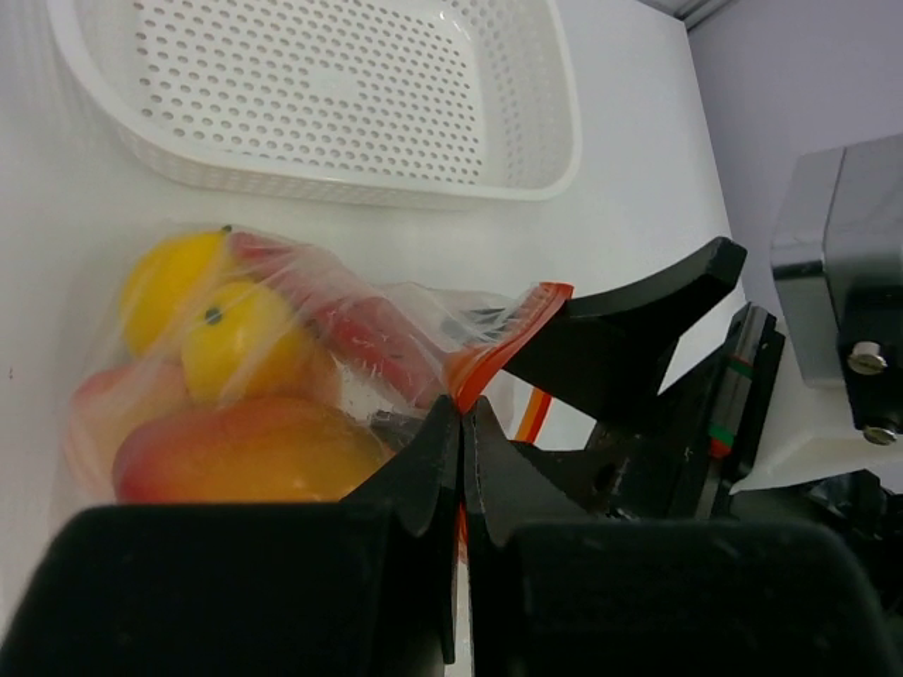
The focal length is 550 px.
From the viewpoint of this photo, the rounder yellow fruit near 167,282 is 29.1 cm away.
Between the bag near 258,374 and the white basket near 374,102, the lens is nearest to the bag.
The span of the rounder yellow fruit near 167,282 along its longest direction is 7.4 cm.
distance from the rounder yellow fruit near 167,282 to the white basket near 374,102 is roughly 23.7 cm
